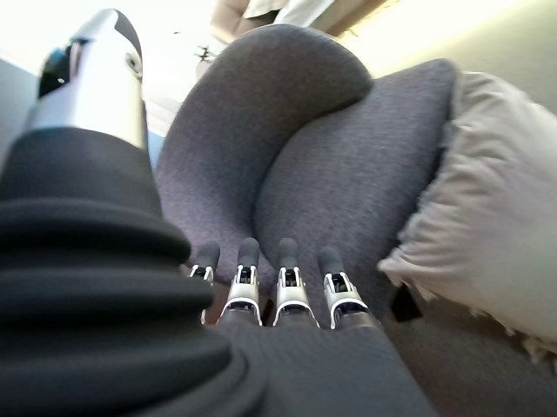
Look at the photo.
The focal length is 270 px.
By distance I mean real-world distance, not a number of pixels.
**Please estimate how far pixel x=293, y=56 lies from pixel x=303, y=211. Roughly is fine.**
Roughly 39 centimetres

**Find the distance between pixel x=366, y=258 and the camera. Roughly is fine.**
Roughly 49 centimetres

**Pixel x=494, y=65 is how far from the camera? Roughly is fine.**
Roughly 78 centimetres

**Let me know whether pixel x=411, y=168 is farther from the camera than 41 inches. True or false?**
False

